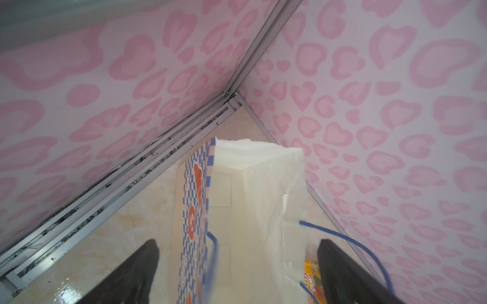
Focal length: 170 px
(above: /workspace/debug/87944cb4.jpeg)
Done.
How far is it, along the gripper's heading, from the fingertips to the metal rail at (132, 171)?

0.313 m more.

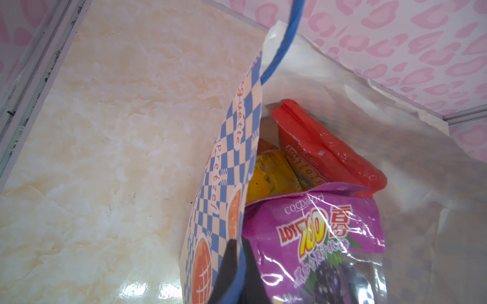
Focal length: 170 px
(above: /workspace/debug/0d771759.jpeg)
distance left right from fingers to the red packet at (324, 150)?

0.097 m right.

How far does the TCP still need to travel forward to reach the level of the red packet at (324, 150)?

About 0.106 m along the axis.

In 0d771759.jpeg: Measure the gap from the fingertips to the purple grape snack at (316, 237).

Around 0.079 m, I'd say.

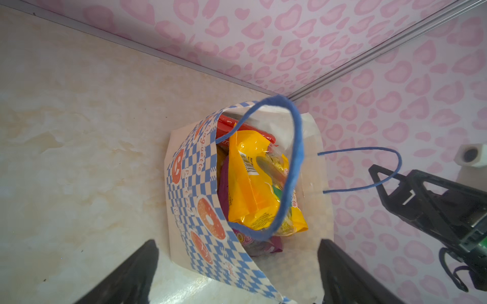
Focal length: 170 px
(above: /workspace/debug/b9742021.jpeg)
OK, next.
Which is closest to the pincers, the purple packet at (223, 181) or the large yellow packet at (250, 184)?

It would be the large yellow packet.

